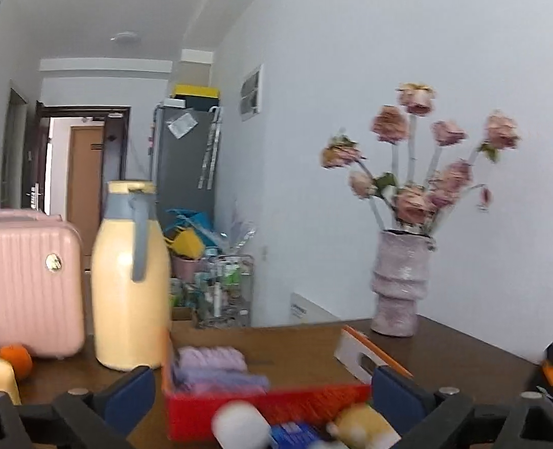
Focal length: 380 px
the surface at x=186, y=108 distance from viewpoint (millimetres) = 3215
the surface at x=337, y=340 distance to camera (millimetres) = 688
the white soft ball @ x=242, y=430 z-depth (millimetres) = 374
